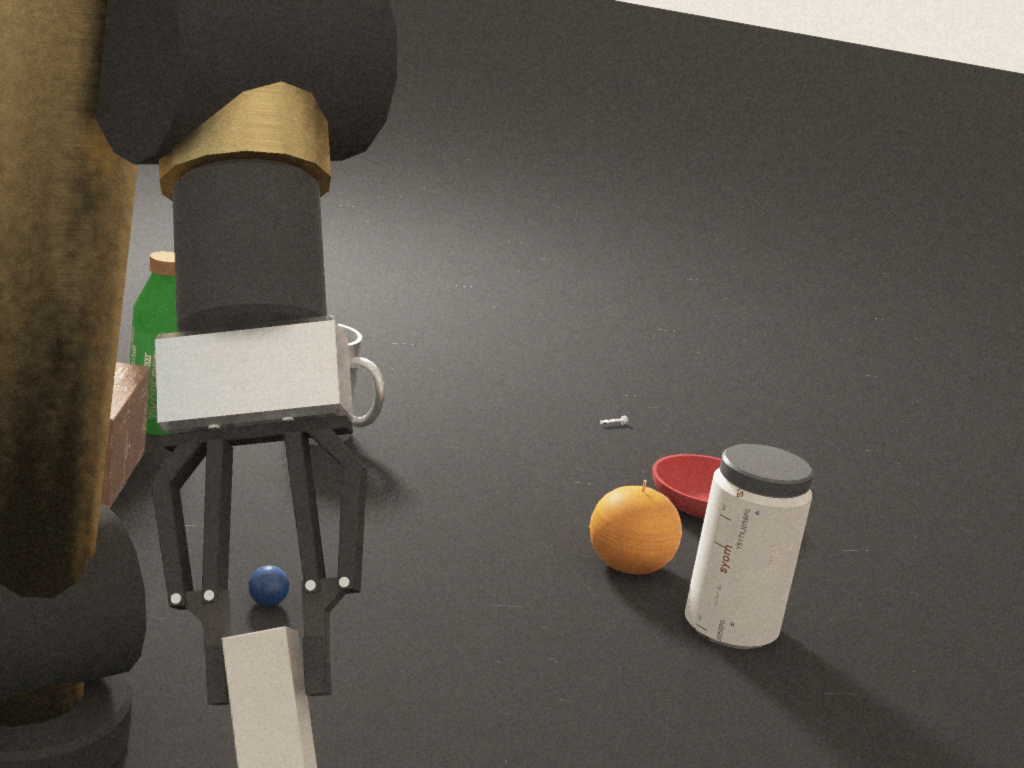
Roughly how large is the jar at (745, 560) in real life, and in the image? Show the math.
True size ≈ 15.8 cm
Edges: (725, 645), (772, 447)
Apparent size = sqrt((772 - 725)^2 + (645 - 447)^2) = 204 px
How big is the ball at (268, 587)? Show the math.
True size ≈ 3.0 cm
Edges: (268, 566), (268, 606)
Apparent size = 606 - 566 = 40 px
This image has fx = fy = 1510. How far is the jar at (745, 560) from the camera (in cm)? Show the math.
Depth = focal length * true size / apparent size = 1510 * 15.8 / 204 = 117.0 cm
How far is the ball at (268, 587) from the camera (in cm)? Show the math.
Depth = focal length * true size / apparent size = 1510 * 3.0 / 40 = 113.2 cm
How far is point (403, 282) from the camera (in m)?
1.94
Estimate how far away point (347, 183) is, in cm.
238.8
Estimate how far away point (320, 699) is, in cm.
102.8
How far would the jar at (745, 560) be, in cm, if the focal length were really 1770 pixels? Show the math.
Depth = focal length * true size / apparent size = 1770 * 15.8 / 204 = 137.1 cm
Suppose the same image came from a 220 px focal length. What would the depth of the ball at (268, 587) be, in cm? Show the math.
Depth = focal length * true size / apparent size = 220 * 3.0 / 40 = 16.5 cm
